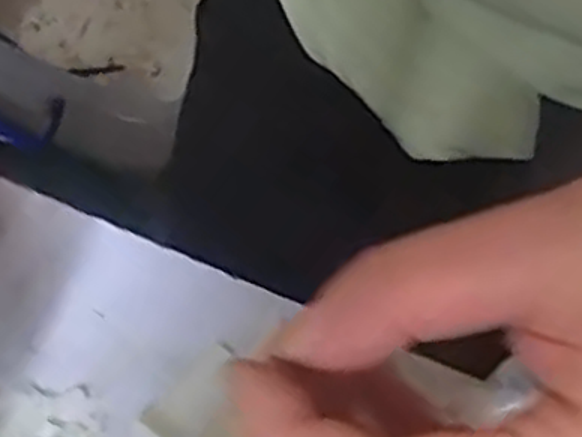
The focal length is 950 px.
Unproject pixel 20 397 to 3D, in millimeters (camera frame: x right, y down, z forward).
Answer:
(-88, 58, 300)

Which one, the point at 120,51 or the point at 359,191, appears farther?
the point at 120,51

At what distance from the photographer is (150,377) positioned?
30.4cm

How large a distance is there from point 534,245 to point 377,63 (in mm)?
227

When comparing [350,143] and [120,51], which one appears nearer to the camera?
[350,143]

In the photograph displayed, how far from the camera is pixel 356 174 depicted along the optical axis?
1.522 feet

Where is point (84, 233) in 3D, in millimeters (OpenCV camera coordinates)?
(-70, 5, 321)

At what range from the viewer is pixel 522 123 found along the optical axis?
1.231 feet

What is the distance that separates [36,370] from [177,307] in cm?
5.0

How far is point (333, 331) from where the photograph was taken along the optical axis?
188 millimetres

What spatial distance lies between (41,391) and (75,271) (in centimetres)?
4.2

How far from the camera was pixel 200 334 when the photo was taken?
12.19 inches

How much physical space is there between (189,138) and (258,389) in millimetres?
353

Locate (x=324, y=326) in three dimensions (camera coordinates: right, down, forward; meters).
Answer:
(0.007, 0.022, 0.190)

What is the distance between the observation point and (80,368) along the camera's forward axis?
0.31 m

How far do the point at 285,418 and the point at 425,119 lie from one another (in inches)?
9.42

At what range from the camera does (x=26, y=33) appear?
936 millimetres

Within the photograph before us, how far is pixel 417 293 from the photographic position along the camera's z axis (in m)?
0.18

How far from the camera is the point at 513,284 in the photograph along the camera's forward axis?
0.585ft

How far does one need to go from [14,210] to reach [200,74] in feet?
0.75
